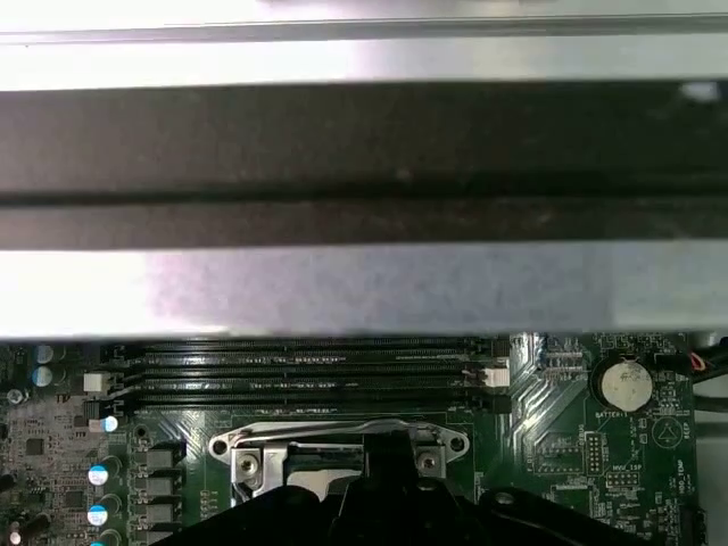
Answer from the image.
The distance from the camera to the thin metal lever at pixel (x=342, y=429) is 17.7 cm.
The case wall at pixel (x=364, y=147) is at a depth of 3.2 cm.
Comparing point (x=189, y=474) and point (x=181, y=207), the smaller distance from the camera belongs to point (x=181, y=207).
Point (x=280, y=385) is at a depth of 17.9 cm.
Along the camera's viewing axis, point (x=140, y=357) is 17.7 cm out.
